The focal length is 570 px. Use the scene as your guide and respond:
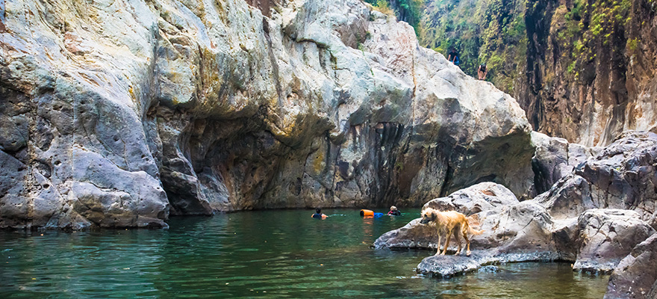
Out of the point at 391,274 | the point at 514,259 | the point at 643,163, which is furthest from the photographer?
the point at 643,163

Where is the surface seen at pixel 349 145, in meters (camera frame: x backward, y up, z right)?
(-33.56, 0.24, 1.22)

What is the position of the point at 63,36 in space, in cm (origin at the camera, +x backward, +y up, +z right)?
(-1772, 354, -830)

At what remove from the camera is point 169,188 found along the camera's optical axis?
73.8ft

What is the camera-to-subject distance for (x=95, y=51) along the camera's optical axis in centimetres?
1792

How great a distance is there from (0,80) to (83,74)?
2.26m

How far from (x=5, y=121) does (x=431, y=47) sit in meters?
54.9

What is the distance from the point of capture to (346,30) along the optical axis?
35.4 metres

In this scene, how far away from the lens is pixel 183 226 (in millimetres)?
18141

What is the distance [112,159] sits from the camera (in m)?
16.3

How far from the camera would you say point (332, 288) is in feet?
29.2

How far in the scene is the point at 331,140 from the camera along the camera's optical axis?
107 feet

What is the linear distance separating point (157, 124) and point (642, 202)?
54.7 ft

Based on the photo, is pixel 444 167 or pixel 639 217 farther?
pixel 444 167

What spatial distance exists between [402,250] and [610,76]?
99.0 feet

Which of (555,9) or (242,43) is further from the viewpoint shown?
(555,9)

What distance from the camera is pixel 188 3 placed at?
2411 cm

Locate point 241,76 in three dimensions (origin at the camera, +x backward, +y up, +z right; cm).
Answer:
(-2536, 326, -389)

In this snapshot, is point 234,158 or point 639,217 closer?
point 639,217

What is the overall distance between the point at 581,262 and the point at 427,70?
2711cm

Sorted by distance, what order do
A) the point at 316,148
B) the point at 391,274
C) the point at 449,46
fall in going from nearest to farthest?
the point at 391,274, the point at 316,148, the point at 449,46

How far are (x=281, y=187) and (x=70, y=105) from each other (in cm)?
1744

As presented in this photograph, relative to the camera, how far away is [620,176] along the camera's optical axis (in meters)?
15.2
